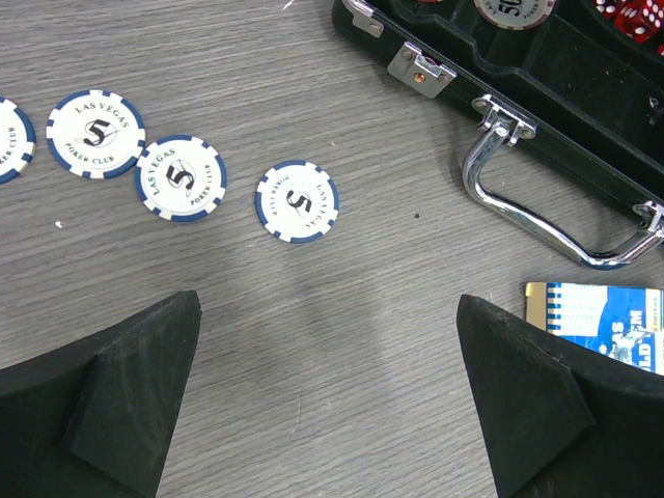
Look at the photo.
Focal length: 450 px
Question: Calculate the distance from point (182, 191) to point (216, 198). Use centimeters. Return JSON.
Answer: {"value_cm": 1.5}

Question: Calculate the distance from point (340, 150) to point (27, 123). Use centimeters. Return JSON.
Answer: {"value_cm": 13.9}

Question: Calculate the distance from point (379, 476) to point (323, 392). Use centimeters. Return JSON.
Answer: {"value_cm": 4.9}

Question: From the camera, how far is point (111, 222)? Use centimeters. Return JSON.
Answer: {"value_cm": 19.7}

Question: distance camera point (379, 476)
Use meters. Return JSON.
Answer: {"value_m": 0.214}

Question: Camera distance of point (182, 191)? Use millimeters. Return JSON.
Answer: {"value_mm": 203}

